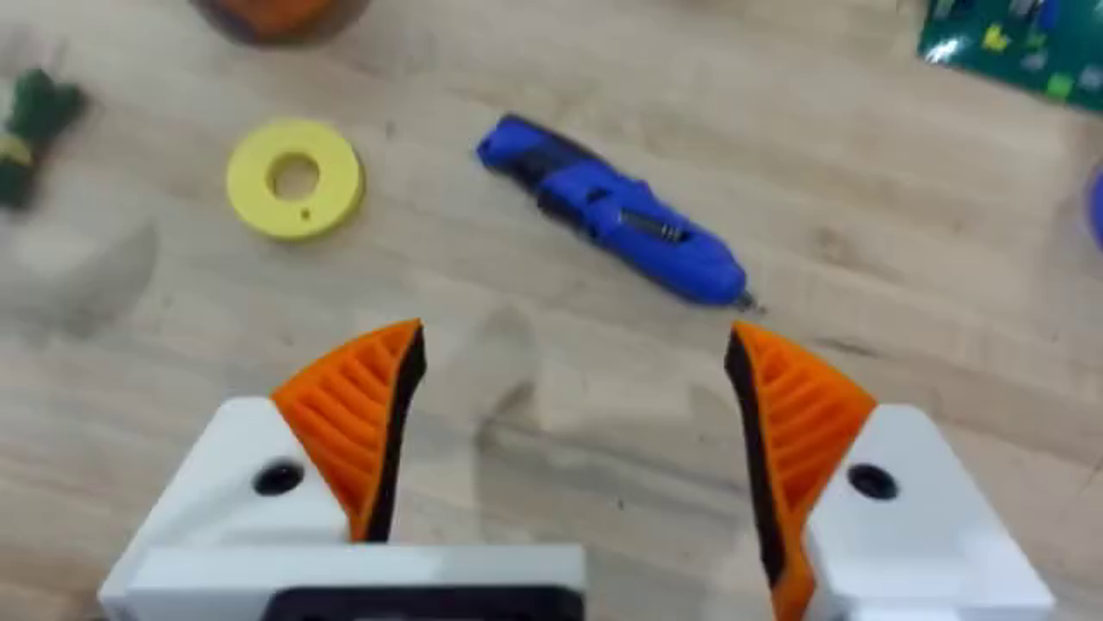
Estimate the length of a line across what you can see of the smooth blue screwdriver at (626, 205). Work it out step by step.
True size ≈ 5.3 cm
Opposite edges: (600, 247), (641, 182)
Size in the image = √((641 − 600)² + (247 − 182)²) = 77 px
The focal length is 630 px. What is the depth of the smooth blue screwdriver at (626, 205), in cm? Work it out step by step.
Depth = focal length × true size / size in the image = 630 × 5.3 / 77 = 43.4 cm
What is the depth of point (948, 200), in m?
0.483
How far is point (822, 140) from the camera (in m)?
0.488
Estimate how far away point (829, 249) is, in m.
0.469
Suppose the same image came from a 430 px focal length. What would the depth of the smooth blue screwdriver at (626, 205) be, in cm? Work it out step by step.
Depth = focal length × true size / size in the image = 430 × 5.3 / 77 = 29.6 cm
